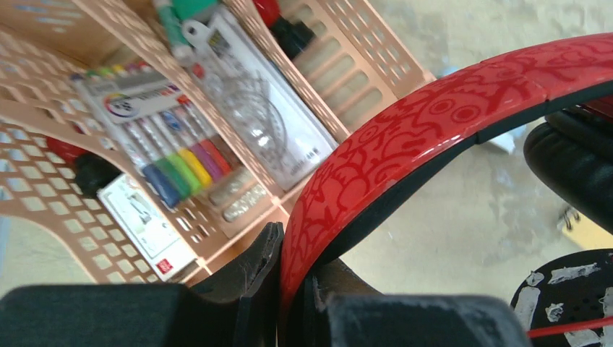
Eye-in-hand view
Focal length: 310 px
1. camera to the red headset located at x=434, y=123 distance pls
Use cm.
7.1 cm
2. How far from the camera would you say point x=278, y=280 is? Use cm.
10.0 cm
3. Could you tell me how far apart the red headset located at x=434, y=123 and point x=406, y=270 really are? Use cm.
30.4 cm
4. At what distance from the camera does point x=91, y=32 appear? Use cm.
31.0 cm
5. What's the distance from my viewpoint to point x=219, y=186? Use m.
0.338 m
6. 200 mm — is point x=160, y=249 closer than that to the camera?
no
